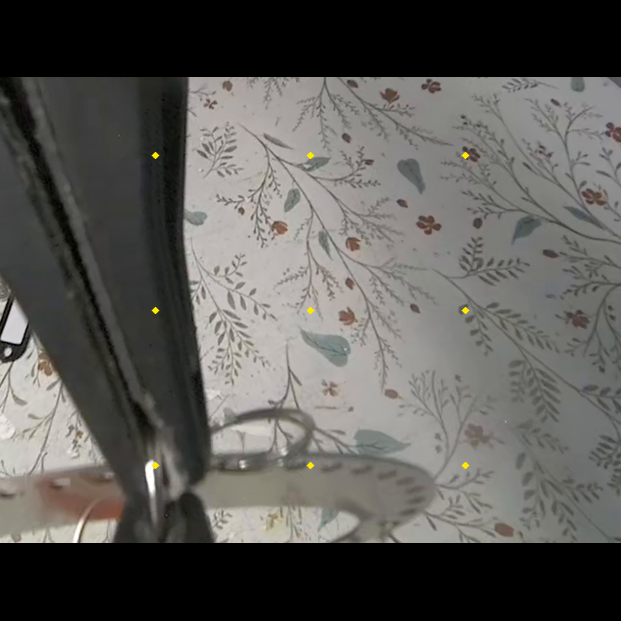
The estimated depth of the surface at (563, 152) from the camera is 557 mm.
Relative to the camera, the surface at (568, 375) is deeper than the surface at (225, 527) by 83 mm.
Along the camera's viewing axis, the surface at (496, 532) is 411 mm out.
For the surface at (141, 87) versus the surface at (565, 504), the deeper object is the surface at (565, 504).
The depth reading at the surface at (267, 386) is 421 mm.
